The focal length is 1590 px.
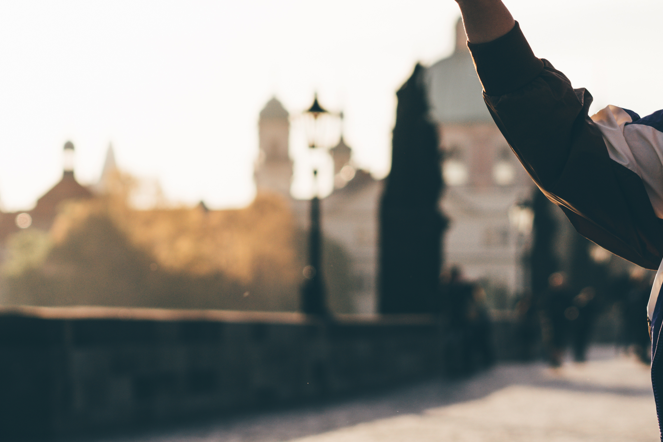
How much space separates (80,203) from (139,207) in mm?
2650

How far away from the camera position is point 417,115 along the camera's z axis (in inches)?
1171

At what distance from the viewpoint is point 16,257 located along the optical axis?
79.8 m

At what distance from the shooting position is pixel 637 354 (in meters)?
31.3

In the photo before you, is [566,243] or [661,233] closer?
[661,233]

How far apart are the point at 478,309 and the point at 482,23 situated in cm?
2479

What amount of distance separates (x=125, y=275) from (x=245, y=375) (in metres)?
57.3

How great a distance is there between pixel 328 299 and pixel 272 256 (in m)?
8.21

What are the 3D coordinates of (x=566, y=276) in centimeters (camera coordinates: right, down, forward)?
(827, 197, 5591)

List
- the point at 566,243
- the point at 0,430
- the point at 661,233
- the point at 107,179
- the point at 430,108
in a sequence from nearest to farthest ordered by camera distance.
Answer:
1. the point at 661,233
2. the point at 0,430
3. the point at 430,108
4. the point at 566,243
5. the point at 107,179

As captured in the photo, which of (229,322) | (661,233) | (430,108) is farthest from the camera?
(430,108)

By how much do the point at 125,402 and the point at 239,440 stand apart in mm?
1236

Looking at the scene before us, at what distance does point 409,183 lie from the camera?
29986 mm

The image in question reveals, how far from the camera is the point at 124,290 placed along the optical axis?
72668 mm

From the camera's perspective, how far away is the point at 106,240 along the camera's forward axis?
72.9m

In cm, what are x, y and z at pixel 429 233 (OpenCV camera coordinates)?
(183, 23, 2973)

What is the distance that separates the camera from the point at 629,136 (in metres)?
1.95

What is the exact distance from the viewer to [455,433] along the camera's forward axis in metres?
12.5

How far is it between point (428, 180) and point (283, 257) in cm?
4420

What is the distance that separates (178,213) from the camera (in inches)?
2880

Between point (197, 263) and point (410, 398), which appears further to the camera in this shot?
point (197, 263)

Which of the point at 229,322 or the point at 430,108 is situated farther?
the point at 430,108

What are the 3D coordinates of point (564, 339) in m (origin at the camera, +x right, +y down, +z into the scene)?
(5.11, 2.61, 34.78)
